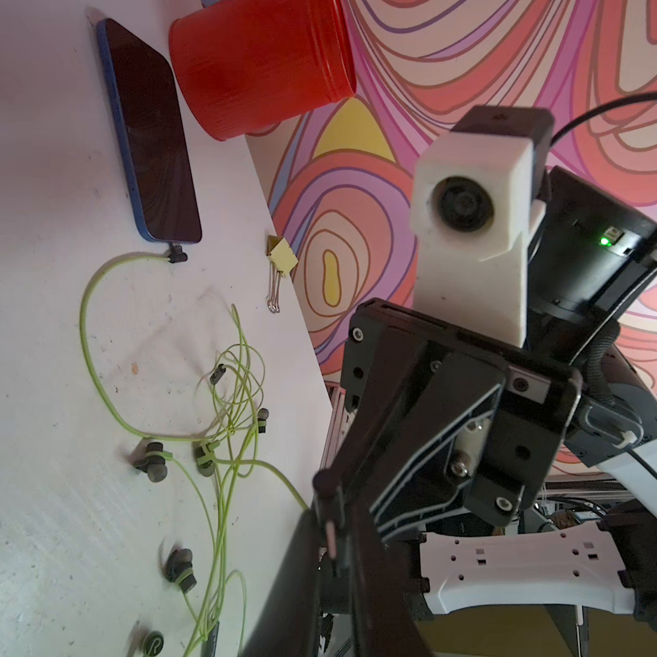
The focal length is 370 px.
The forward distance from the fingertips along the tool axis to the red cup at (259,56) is 329 millimeters.
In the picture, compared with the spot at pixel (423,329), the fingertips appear lower.
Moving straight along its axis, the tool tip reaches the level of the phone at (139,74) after 269 millimeters.
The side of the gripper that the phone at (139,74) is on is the left.
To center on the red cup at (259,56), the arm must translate left.
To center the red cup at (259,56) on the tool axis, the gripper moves 65 millimeters left and 139 millimeters up.
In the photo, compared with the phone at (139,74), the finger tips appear lower.
